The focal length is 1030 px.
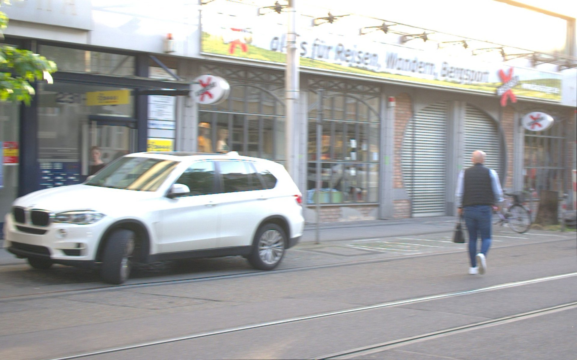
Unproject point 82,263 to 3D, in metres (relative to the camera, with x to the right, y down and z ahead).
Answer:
(-2.64, 1.12, 13.36)

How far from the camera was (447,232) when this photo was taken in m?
25.6

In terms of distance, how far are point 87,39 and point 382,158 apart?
10.8 metres

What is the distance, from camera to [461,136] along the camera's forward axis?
30.3 meters

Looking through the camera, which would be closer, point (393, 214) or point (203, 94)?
point (203, 94)

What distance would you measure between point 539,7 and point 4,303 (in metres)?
24.3

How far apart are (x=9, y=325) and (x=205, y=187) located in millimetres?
6369

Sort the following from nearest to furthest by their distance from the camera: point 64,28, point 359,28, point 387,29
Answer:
point 64,28, point 359,28, point 387,29

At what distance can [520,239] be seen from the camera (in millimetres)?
24111

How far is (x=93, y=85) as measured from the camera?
17.9m

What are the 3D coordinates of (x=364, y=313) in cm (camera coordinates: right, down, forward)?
(87, 151, 1140)

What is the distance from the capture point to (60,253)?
13175 mm

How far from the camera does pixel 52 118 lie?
894 inches

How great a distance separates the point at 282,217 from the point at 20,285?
4132 millimetres

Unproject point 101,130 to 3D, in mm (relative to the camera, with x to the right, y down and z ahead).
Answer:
(-3553, -865, 19736)

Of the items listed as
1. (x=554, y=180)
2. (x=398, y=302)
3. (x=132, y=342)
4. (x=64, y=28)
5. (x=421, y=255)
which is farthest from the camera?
(x=554, y=180)

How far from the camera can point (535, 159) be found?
1390 inches

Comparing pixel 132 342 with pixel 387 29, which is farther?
pixel 387 29

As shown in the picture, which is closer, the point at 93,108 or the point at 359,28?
the point at 93,108

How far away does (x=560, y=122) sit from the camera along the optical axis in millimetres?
32718

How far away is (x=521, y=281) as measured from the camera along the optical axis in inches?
592

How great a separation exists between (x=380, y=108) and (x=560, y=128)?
7945mm

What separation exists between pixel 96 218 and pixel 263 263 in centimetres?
317
